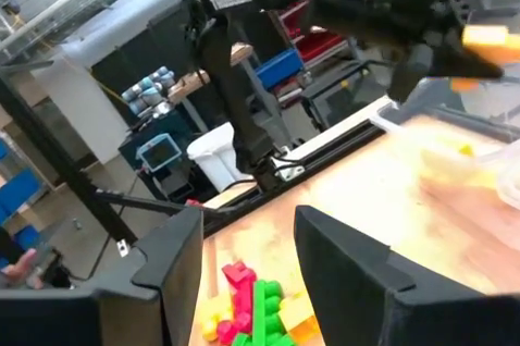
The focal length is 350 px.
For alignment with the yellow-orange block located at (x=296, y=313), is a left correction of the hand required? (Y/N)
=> N.
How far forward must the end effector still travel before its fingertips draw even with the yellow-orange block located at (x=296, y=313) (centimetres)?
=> Measured along the approach axis, the fingertips are short of the yellow-orange block located at (x=296, y=313) by 26.3 cm.
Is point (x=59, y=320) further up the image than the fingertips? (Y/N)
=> N.
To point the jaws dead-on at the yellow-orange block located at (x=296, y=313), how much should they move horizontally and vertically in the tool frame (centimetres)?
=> To line the gripper up with the yellow-orange block located at (x=296, y=313) in its own frame, it should move 9.1 cm to the right and 30.1 cm down.
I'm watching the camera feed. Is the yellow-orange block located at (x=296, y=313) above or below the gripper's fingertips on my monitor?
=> The yellow-orange block located at (x=296, y=313) appears below the gripper's fingertips in the photo.
